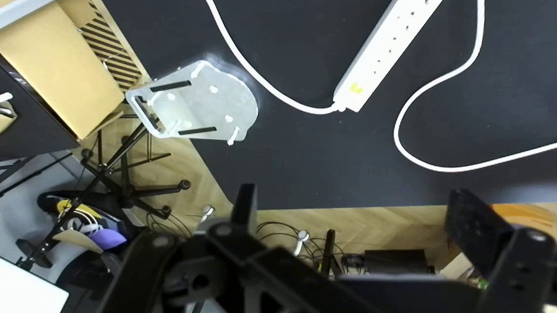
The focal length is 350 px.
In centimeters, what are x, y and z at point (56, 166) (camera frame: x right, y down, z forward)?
(-131.7, 6.1, 214.4)

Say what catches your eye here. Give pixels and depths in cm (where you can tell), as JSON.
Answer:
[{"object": "thin white cable", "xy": [438, 169]}, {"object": "grey metal plate", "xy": [203, 103], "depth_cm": 70.5}]

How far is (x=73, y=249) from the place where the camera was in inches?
78.75

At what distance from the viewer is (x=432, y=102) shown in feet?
1.965

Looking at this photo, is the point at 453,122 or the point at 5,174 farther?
the point at 5,174

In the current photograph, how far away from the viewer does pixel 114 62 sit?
149.5 centimetres

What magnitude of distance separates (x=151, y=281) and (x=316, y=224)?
2.137m

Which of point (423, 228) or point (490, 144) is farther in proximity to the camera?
point (423, 228)

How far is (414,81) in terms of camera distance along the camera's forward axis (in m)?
0.580

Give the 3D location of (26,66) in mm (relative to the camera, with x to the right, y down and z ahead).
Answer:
(-832, -300, 1198)

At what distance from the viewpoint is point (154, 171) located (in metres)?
2.201

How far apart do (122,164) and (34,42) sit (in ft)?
3.010

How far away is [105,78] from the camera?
56.71 inches

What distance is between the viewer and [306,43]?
1.917ft

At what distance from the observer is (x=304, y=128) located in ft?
2.322

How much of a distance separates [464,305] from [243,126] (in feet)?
2.142

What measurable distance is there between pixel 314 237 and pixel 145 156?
1.140 m

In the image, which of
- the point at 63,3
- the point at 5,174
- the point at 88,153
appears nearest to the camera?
the point at 63,3
